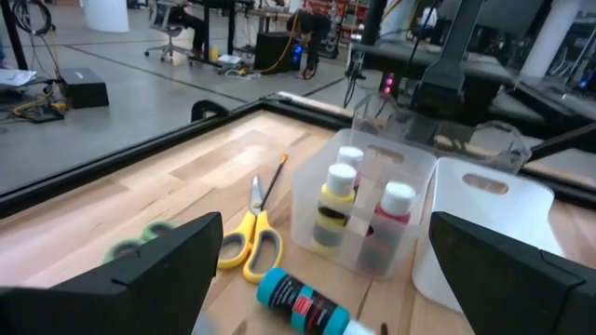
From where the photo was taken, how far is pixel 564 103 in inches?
33.55

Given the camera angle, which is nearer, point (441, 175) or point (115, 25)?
point (441, 175)

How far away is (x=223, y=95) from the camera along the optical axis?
3.738 m

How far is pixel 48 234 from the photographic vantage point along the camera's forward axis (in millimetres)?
307

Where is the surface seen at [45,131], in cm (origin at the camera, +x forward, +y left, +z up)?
(236.6, 202.8, 30.9)

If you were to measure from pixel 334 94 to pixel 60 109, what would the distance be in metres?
3.259

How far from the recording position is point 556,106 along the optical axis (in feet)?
2.668

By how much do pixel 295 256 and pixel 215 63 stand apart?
16.294ft

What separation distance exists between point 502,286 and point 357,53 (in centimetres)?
97.8

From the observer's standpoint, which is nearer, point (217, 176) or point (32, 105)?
point (217, 176)

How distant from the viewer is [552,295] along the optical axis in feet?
0.202

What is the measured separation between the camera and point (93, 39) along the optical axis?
507.0 cm

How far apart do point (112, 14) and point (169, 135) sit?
21.012 feet

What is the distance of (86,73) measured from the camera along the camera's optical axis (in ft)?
10.526

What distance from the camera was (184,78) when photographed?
13.664 ft

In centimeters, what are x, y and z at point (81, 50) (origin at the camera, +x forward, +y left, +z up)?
(457.8, 336.6, 184.2)

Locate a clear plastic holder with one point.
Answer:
(363,219)

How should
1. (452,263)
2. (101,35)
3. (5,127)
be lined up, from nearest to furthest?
1. (452,263)
2. (5,127)
3. (101,35)
